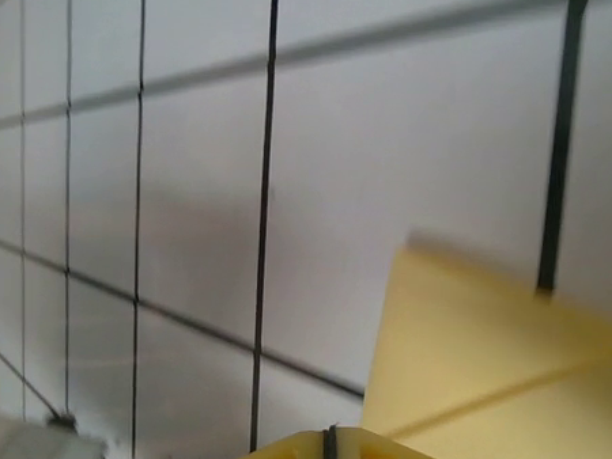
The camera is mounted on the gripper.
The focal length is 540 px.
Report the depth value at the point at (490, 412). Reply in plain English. The depth is 121 millimeters.
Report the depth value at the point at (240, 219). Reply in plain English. The depth is 197 millimeters.
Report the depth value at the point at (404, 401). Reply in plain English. The depth is 140 millimeters.
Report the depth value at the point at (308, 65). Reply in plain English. The depth is 170 millimeters.
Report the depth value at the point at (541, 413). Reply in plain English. The depth is 112 millimeters.
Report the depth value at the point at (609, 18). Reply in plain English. The depth is 105 millimeters.
